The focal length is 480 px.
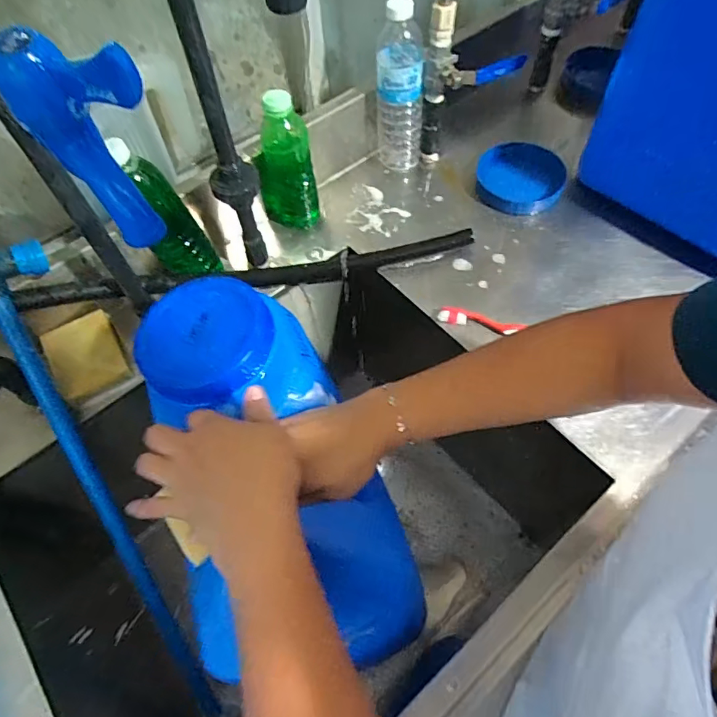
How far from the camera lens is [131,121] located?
0.505 metres

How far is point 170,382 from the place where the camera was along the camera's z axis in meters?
0.404

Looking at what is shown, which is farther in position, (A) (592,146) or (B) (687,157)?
(A) (592,146)

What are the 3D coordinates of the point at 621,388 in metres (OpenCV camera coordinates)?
(0.197, 0.022, 0.363)

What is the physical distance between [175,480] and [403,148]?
1.835ft

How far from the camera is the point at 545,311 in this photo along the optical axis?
59.4 centimetres

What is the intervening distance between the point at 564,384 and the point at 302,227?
1.392ft

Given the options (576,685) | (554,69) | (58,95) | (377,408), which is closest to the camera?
(58,95)

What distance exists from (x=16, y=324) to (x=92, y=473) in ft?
0.573

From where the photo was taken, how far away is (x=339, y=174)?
0.709m

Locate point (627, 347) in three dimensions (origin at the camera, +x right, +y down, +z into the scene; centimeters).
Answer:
(19.7, -0.8, 35.5)

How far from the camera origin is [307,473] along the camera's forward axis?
1.170 feet

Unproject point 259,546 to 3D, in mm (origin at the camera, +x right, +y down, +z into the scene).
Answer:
(-55, 105, 270)

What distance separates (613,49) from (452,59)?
1.401 ft

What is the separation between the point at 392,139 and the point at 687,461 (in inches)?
22.49

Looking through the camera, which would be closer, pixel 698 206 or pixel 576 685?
pixel 576 685

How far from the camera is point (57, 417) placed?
51.1 centimetres

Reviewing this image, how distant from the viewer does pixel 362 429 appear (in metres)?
0.373

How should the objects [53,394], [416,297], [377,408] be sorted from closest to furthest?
[377,408] → [53,394] → [416,297]

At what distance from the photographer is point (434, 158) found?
0.717 m

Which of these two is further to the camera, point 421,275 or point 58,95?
point 421,275

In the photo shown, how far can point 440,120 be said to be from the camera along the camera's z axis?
0.789 metres

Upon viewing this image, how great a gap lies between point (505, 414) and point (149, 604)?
0.456m
